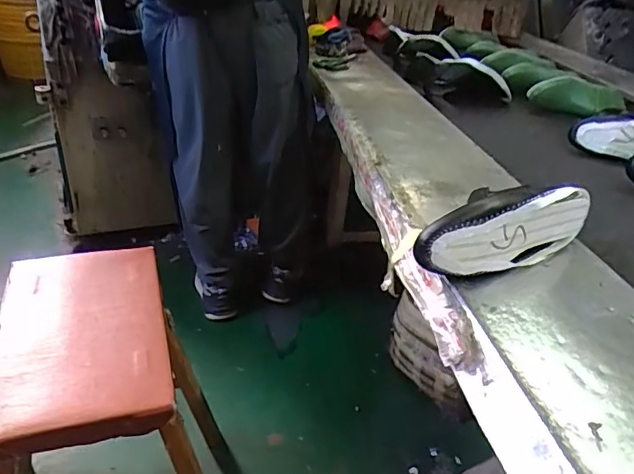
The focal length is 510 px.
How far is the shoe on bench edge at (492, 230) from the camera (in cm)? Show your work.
Endpoints: (417, 237), (583, 226)
True size ~ 20.3 cm
Apparent size = sqrt((583 - 417)**2 + (237 - 226)**2) = 166 px
Depth = focal length * true size / apparent size = 510 * 20.3 / 166 = 62.4 cm
